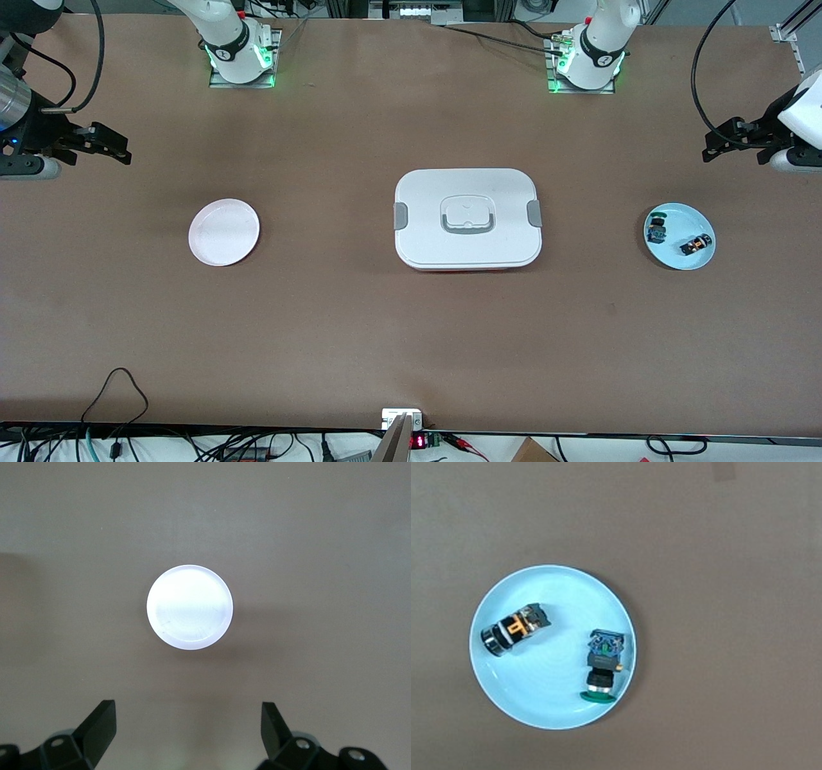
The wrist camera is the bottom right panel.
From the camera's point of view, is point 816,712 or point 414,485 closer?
point 816,712

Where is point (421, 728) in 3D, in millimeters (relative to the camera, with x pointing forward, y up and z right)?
(612, -134, -226)

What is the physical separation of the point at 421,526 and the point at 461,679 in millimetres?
177

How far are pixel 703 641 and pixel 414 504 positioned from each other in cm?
35.3

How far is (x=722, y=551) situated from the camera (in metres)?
0.539

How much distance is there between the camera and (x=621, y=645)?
54.2 centimetres

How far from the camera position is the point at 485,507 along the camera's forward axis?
57.6 centimetres

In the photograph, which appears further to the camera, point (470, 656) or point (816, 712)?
point (470, 656)

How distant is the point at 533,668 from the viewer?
58.1 cm

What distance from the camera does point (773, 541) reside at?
20.81 inches

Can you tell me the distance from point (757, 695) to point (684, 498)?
0.237 meters

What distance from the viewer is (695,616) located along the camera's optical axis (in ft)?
1.803

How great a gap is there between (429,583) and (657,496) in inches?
10.81

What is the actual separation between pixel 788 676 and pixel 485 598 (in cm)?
34.8

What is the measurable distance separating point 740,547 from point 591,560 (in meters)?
0.165

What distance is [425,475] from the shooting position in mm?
583

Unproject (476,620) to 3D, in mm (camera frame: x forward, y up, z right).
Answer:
(571, -7, -151)

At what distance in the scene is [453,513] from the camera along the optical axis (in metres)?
0.582

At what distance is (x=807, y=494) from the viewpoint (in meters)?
0.519

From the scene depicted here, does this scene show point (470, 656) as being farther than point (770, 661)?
Yes

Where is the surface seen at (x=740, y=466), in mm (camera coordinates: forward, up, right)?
(528, 162, 134)
